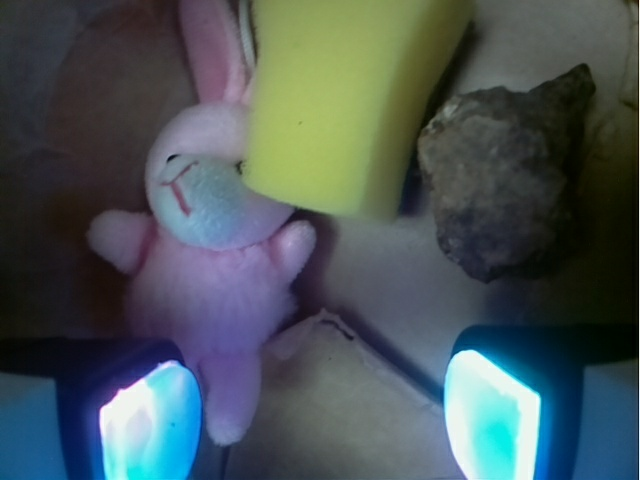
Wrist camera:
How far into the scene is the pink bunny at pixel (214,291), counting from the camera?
around 7.8 centimetres

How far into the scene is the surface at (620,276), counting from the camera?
around 6.1 centimetres

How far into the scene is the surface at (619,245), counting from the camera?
around 6.0 centimetres

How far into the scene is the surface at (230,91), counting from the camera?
around 8.1 centimetres

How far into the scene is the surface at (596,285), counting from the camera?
around 6.3 centimetres

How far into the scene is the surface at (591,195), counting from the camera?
around 6.1 centimetres

